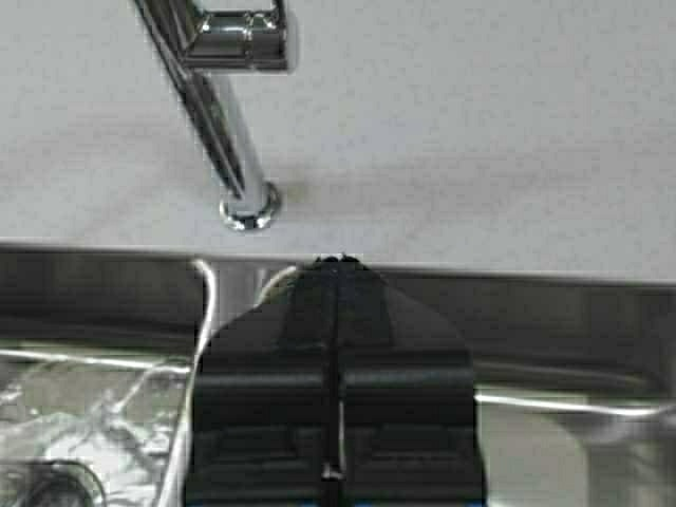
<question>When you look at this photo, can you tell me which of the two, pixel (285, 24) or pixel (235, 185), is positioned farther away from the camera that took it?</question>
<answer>Pixel (235, 185) lies farther out.</answer>
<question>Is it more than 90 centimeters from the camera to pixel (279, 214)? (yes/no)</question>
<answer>no</answer>
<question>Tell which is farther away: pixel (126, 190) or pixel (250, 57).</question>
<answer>My answer is pixel (126, 190).</answer>
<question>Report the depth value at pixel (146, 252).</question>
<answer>56.0 centimeters, roughly.</answer>
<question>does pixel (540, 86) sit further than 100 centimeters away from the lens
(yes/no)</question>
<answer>no</answer>
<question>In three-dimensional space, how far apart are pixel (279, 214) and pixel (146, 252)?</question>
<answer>~11.4 centimeters</answer>
